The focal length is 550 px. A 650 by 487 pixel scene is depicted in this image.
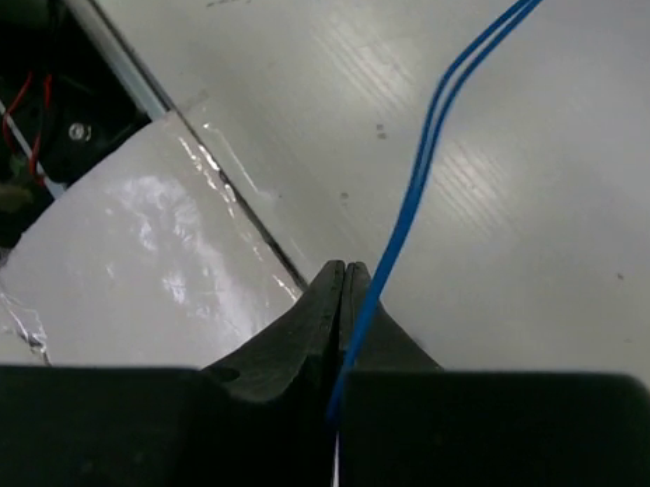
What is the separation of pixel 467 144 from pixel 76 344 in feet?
0.82

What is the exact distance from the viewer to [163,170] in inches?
12.74

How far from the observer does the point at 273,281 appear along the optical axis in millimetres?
304

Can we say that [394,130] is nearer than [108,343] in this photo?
Yes

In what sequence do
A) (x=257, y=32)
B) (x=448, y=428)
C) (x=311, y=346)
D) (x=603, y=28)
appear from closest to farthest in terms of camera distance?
1. (x=448, y=428)
2. (x=311, y=346)
3. (x=603, y=28)
4. (x=257, y=32)

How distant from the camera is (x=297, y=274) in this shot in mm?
306

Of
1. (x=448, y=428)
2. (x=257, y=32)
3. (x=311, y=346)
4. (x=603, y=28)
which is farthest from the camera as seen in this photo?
(x=257, y=32)

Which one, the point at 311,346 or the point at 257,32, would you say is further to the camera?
the point at 257,32

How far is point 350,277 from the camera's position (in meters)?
0.13

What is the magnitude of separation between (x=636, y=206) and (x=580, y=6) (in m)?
0.11

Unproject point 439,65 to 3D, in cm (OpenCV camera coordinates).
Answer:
(6.2, -9.8, 29.1)

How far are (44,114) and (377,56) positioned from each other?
20.5 centimetres

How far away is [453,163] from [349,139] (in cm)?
5.9

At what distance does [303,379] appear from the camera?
0.07m

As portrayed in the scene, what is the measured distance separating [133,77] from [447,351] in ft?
0.80

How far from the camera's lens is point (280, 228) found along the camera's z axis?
309mm

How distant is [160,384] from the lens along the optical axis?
0.04 m

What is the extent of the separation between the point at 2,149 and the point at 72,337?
0.13 meters

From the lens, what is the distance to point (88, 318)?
33.0 cm

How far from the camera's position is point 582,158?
270mm

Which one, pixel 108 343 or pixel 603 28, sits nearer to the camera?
pixel 603 28

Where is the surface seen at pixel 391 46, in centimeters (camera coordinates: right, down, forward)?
(3.7, -11.0, 29.8)

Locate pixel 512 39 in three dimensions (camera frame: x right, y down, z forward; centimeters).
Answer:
(10.0, -11.0, 28.2)
